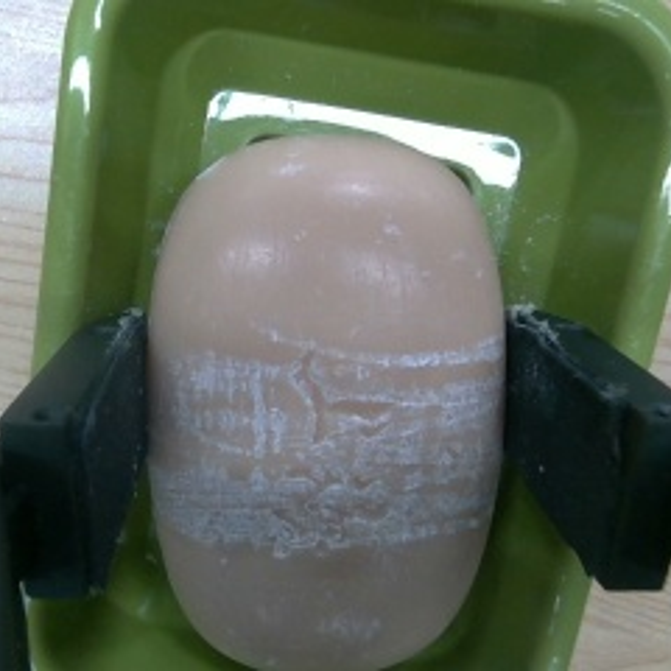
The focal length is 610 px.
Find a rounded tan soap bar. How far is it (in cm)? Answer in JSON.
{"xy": [325, 364], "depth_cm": 7.6}
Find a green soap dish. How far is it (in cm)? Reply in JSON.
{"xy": [543, 90], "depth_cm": 10.1}
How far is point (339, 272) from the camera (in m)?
0.075
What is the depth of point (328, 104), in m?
0.105
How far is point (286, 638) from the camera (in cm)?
8.6
